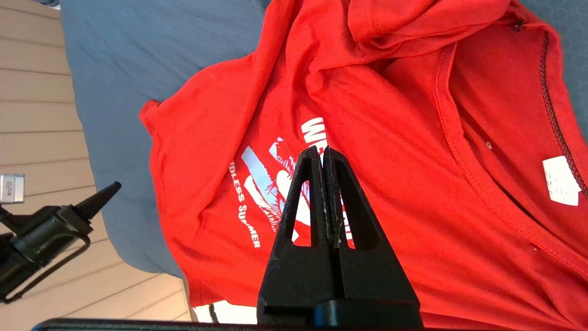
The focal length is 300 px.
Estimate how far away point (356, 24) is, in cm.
21.7
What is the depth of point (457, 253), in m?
0.24
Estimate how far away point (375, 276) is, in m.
0.07
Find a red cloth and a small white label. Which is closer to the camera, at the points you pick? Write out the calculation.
Red cloth: pixel (423, 77), depth ~ 23.1 cm
Small white label: pixel (562, 185), depth ~ 19.5 cm
Comparison: 19.5 < 23.1
Closer: small white label
